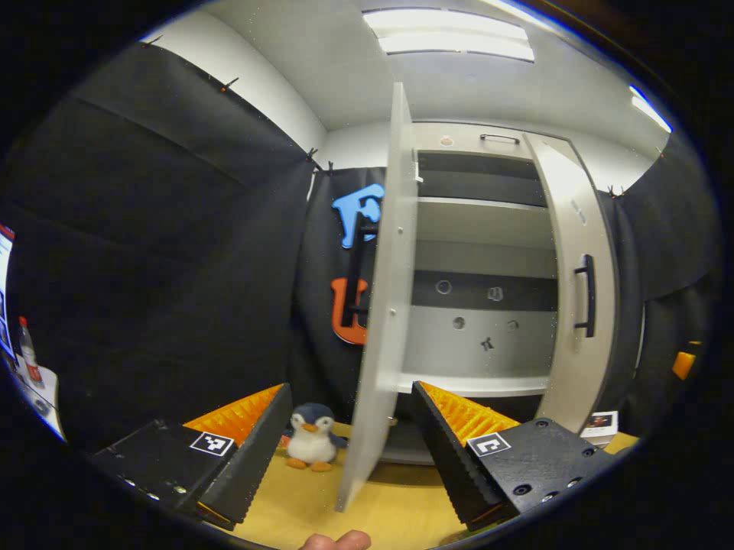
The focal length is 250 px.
[request] Find out if the plush penguin at [313, 443] is farther than 67 centimetres from the camera
[reply] No.
[request] Which of the spot at pixel [358, 109] or the spot at pixel [310, 412] is the shorter distance from the camera? Answer in a sentence.
[reply] Comparing the spot at pixel [358, 109] with the spot at pixel [310, 412], the nearer to the camera is the spot at pixel [310, 412].
[request] What's the spatial distance between the spot at pixel [384, 363] and the grey cabinet at [485, 229]? (in centimeters) Answer in a sentence.
[reply] The 3D distance between the spot at pixel [384, 363] and the grey cabinet at [485, 229] comes to 55.0 centimetres.
[request] Say the depth of the spot at pixel [384, 363]. (in centimeters) Answer in a sentence.
[reply] From the lens, the spot at pixel [384, 363] is about 21.0 centimetres away.
[request] Find the distance between the plush penguin at [313, 443] and the spot at pixel [358, 109]. (in centimeters) Answer in a sentence.
[reply] In the real scene, the plush penguin at [313, 443] and the spot at pixel [358, 109] are separated by 230.4 centimetres, point to point.
[request] camera to the grey cabinet at [485, 229] distance pls
(in centimeters) Answer in a sentence.
[reply] From the viewpoint of this photo, the grey cabinet at [485, 229] is 60.3 centimetres away.
[request] distance from camera to the spot at pixel [164, 321]? (in centimeters) Answer in a sentence.
[reply] The spot at pixel [164, 321] appears at a camera distance of 47.1 centimetres.
